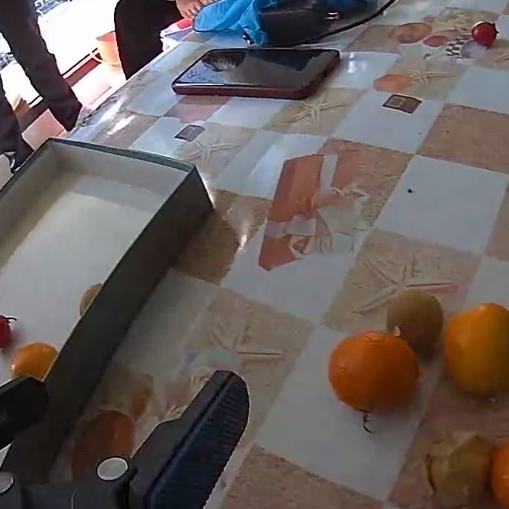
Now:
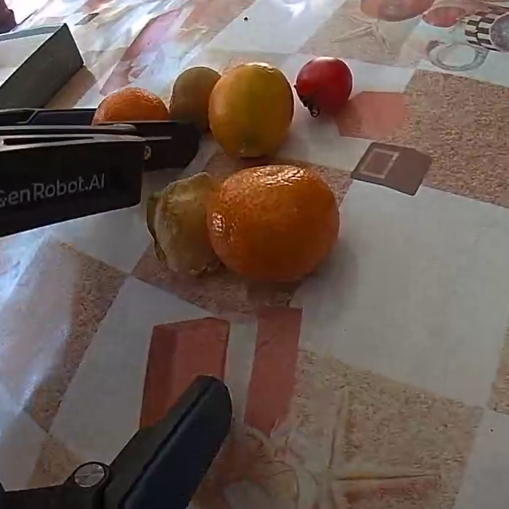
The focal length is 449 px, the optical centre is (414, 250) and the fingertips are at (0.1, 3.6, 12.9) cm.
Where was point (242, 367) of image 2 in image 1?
out of view
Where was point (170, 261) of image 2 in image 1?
[444, 500]
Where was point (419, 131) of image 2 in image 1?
out of view
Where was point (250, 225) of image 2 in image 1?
out of view
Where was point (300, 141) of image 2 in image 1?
out of view
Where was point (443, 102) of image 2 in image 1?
out of view
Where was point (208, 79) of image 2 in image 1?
[437, 314]
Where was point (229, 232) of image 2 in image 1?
out of view
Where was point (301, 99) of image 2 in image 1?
out of view
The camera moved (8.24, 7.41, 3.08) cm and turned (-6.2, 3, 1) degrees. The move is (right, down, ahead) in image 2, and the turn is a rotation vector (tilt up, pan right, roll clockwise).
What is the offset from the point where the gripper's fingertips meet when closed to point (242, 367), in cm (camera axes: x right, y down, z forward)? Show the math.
Match in image 1: out of view, so can't triangulate
Depth by eye ≈ 11.9 cm
Right of the camera ≈ -4.9 cm
Down from the camera ≈ 3.4 cm
Offset = (right, down, depth) − fingertips = (-4.9, 3.4, 11.9) − (0.1, 3.6, 12.9) = (-5.0, -0.2, -1.0) cm
Between the fingers? no
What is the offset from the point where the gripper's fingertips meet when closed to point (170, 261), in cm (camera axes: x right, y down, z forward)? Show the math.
Match in image 1: (444, 500)
Lens distortion: too large to triangulate
Depth by eye ≈ 12.6 cm
Right of the camera ≈ -7.6 cm
Down from the camera ≈ 0.4 cm
Offset = (right, down, depth) − fingertips = (-7.6, 0.4, 12.6) − (0.1, 3.6, 12.9) = (-7.7, -3.2, -0.3) cm
Between the fingers? no
